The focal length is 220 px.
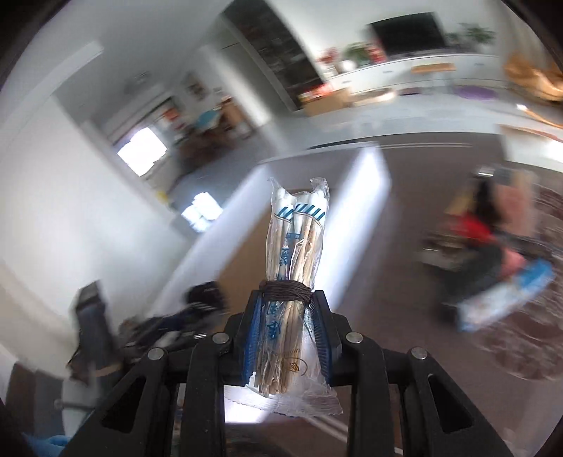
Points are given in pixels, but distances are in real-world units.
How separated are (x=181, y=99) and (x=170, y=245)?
12.031 feet

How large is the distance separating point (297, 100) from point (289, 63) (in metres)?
0.831

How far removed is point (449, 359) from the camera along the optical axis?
189 millimetres

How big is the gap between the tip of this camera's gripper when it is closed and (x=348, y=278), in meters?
0.234

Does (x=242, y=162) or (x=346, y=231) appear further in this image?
(x=242, y=162)

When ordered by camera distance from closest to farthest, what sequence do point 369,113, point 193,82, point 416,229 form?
1. point 416,229
2. point 369,113
3. point 193,82

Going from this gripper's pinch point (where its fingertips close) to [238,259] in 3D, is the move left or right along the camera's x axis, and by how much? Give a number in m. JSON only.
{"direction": "left", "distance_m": 0.116}

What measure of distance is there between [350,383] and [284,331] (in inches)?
1.88

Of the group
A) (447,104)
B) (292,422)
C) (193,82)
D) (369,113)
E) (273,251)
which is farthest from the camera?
(193,82)

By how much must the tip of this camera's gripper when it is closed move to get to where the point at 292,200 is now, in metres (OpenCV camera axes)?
(0.004, -0.063, 0.005)

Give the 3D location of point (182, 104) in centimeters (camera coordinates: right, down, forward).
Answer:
(-232.7, -317.4, 380.2)

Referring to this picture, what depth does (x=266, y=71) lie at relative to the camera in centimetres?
341.6

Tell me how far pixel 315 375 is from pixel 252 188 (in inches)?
21.52

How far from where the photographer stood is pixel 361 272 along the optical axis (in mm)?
340

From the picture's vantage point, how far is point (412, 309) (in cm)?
26.0

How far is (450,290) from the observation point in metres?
0.227

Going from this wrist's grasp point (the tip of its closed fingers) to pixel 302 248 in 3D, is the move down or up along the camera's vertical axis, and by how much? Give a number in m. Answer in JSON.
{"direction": "up", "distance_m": 0.034}

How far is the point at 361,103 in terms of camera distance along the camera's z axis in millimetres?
2607

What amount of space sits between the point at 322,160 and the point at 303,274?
0.371 meters

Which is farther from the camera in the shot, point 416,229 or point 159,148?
point 159,148

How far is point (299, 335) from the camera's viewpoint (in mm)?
109

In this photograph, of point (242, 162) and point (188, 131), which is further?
point (188, 131)

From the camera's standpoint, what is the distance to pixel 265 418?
26.4 centimetres

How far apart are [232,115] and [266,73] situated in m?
1.199

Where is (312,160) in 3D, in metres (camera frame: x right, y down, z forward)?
(0.059, -0.181, 0.449)

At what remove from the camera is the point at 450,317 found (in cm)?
22.0

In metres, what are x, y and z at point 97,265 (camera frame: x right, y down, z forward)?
(-1.780, 0.205, 1.499)
